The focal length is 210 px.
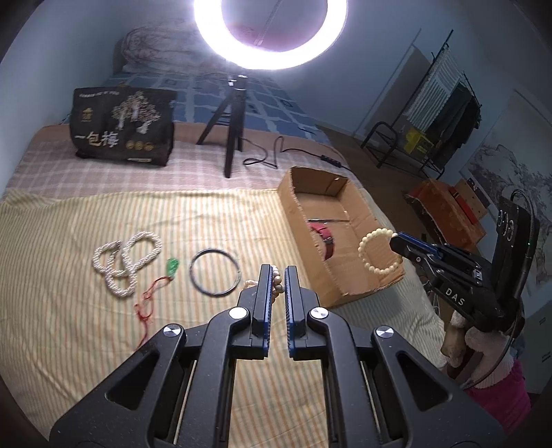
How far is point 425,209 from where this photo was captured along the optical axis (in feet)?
4.75

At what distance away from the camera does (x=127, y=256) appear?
0.744 feet

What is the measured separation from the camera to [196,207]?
33.4cm

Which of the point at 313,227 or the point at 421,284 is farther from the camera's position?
the point at 421,284

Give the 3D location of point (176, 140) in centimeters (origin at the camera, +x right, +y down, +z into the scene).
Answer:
(-23.5, -18.0, 43.3)

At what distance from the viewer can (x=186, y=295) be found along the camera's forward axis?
24.1 centimetres

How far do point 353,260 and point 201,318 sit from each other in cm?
29.1

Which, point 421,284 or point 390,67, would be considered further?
point 390,67

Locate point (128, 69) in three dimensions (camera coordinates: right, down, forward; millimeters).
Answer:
(-724, -729, 651)

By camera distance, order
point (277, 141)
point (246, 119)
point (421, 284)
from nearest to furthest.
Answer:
point (421, 284) → point (277, 141) → point (246, 119)

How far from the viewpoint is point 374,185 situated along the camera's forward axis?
151.5 cm

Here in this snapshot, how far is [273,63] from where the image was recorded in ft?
1.02

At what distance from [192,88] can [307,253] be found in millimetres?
823

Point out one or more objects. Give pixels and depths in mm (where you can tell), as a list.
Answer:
- red watch [325,237]: 317 mm
- cream bead bracelet [379,250]
- cardboard box [348,289]
- striped bedspread [68,309]

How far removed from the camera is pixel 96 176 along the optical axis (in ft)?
0.92

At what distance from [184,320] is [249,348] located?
0.669ft

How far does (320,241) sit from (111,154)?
0.43 metres

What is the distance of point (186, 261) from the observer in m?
0.27
